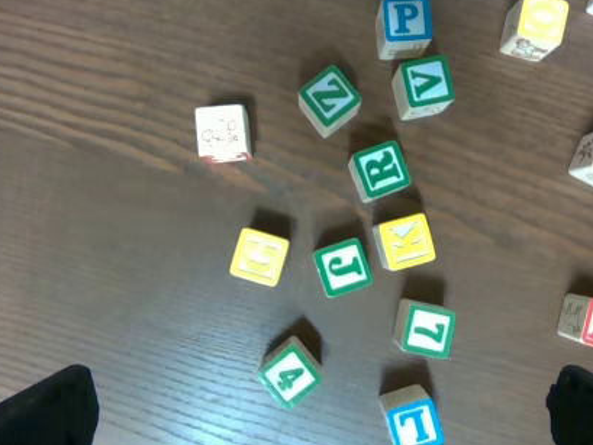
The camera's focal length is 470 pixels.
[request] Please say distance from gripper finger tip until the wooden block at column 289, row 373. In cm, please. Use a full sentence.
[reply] The distance from the fingertips to the wooden block at column 289, row 373 is 20.1 centimeters.
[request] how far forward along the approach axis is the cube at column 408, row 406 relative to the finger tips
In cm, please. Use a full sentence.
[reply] Along the tool axis, the cube at column 408, row 406 sits beyond the tool tip by 14.1 centimeters.
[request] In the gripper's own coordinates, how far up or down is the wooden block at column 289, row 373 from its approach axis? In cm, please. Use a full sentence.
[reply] The up/down offset of the wooden block at column 289, row 373 from the tool axis, in the gripper's frame, is 13.4 centimeters down.
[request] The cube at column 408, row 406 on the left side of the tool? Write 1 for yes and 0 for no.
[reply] 0
